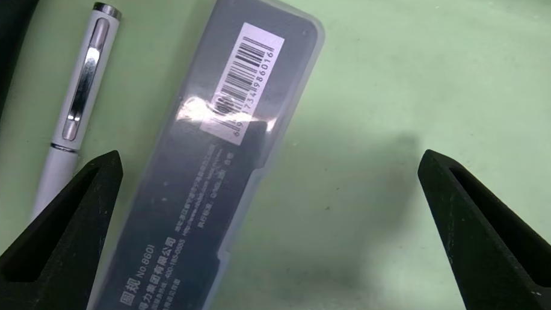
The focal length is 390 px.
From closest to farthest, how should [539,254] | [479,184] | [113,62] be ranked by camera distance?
[539,254]
[479,184]
[113,62]

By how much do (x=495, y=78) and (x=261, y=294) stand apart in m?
0.11

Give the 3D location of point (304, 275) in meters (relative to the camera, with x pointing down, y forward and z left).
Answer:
(0.043, 0.138, -0.010)

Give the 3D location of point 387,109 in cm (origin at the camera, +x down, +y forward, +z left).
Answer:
(-1.6, 14.4, -3.9)

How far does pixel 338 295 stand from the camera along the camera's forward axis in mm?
140

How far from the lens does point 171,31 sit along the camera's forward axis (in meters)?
0.14

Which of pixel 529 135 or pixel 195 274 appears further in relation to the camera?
pixel 529 135

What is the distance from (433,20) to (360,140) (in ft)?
0.16

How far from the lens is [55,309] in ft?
0.24

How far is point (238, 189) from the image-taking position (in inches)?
4.70

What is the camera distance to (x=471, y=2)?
0.488 feet

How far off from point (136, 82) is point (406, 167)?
10.0cm

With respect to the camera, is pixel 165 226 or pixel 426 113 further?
pixel 426 113

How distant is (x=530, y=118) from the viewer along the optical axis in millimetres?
150

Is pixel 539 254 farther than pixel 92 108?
No

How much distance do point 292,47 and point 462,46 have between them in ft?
0.21

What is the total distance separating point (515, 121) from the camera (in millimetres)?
150

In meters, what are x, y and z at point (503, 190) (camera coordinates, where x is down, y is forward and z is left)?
(0.013, 0.148, -0.081)

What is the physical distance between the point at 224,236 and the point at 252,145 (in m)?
0.03

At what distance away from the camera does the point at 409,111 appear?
0.14m

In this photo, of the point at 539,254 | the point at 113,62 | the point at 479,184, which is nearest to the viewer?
the point at 539,254

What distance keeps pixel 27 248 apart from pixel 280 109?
0.08 meters

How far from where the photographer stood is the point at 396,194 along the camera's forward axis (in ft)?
0.47
